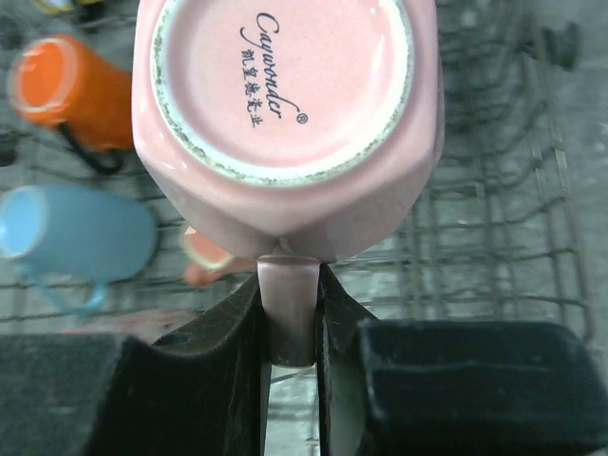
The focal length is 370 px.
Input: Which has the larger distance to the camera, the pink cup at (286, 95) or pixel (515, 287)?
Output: pixel (515, 287)
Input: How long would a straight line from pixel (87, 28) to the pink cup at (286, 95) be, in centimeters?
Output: 49.5 centimeters
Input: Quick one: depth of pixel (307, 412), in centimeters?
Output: 31.7 centimeters
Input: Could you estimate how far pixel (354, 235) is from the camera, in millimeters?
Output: 92 millimeters
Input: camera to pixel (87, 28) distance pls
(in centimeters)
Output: 44.2 centimeters
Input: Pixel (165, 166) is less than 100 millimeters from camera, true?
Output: yes
